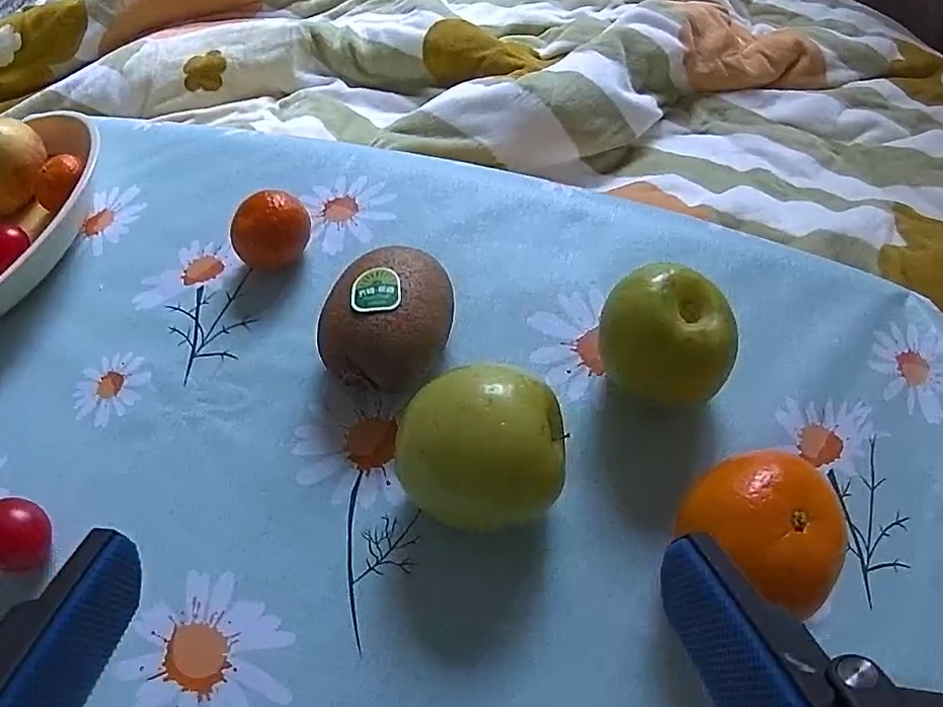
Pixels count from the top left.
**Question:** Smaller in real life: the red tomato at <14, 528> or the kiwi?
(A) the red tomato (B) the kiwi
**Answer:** (A) the red tomato

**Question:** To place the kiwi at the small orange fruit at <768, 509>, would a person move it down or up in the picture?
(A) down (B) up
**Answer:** (A) down

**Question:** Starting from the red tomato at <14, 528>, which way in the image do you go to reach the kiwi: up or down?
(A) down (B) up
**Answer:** (B) up

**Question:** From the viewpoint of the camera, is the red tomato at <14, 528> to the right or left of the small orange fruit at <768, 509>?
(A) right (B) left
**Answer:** (B) left

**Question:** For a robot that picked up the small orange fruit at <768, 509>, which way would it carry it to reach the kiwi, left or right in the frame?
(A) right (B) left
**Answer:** (B) left

